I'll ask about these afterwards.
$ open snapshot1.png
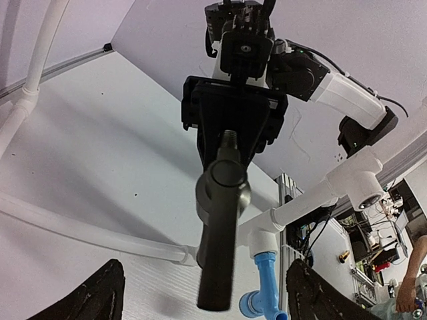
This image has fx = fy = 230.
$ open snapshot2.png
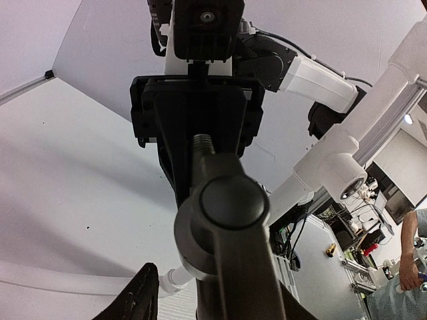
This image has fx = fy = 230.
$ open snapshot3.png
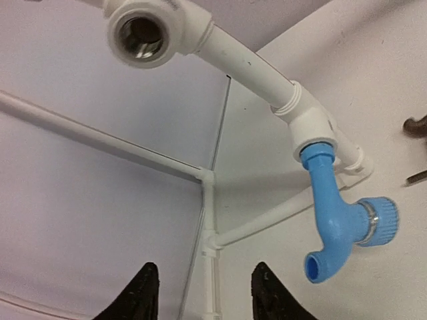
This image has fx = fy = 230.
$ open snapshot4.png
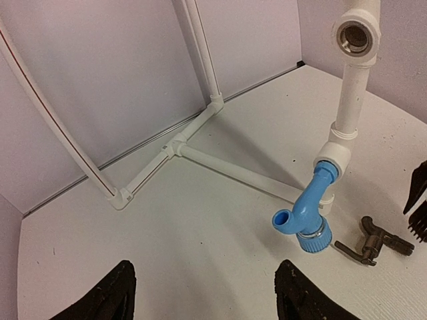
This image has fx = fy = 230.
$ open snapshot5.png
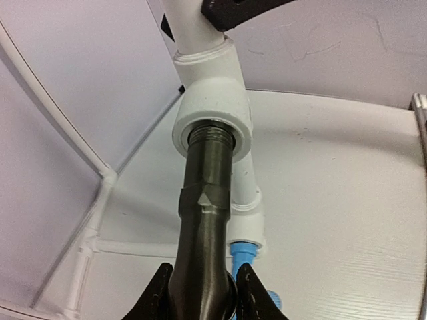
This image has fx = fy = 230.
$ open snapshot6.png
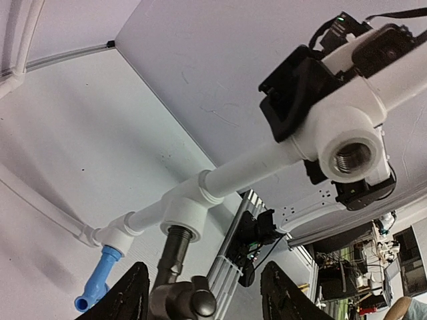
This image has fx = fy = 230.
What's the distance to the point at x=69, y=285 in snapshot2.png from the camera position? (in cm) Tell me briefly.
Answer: 22.5 centimeters or so.
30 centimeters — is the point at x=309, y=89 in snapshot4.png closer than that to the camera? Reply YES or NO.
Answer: NO
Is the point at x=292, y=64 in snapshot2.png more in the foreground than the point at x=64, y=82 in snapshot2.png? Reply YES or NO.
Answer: YES
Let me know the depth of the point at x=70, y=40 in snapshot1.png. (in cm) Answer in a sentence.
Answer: The camera is 42.6 centimeters from the point at x=70, y=40 in snapshot1.png.
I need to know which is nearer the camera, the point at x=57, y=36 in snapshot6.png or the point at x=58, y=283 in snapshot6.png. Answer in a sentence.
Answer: The point at x=58, y=283 in snapshot6.png is the nearer one.
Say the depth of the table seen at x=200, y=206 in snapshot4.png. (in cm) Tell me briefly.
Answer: Estimated at 42.6 centimeters.
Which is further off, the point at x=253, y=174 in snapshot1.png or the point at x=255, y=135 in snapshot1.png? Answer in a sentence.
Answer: The farther one is the point at x=253, y=174 in snapshot1.png.
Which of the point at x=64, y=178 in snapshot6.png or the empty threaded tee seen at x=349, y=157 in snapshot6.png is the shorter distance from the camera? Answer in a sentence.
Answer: The empty threaded tee seen at x=349, y=157 in snapshot6.png is the nearer one.
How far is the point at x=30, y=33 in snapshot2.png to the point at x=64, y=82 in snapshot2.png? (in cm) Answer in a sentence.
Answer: I'd say 23.2 centimeters.
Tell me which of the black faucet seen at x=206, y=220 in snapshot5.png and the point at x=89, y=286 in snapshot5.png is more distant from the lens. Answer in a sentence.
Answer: The point at x=89, y=286 in snapshot5.png sits farther back.
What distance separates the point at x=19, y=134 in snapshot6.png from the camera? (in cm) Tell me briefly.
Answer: 36.1 centimeters from the camera.
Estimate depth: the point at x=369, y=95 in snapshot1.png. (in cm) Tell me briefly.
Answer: 29.4 centimeters, roughly.
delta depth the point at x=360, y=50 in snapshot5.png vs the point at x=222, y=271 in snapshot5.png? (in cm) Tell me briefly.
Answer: By about 34.9 centimeters.
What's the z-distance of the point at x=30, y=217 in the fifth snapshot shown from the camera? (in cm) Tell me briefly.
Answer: Roughly 40.9 centimeters.
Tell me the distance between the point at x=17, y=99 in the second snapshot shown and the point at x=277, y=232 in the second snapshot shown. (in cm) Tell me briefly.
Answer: Straight line: 75.7 centimeters.
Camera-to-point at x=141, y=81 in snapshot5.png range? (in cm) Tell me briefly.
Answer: Approximately 64.0 centimeters.
